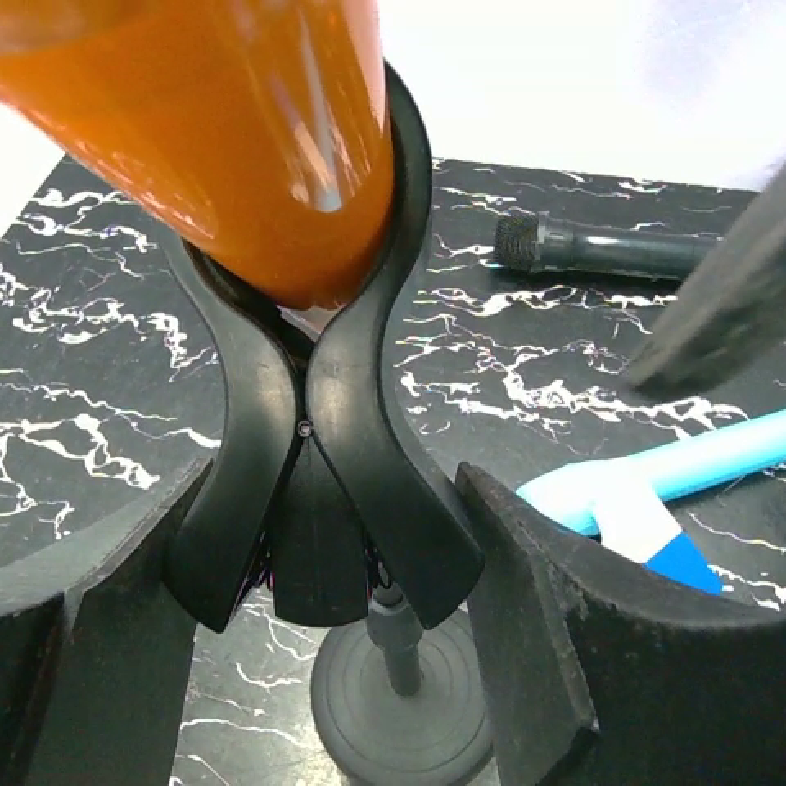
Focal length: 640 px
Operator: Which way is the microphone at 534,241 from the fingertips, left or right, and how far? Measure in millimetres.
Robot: Right by 152 mm
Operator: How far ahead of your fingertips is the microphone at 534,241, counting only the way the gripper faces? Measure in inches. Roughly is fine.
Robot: 13 in
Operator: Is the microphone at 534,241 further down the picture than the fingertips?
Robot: No
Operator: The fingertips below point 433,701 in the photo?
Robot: No
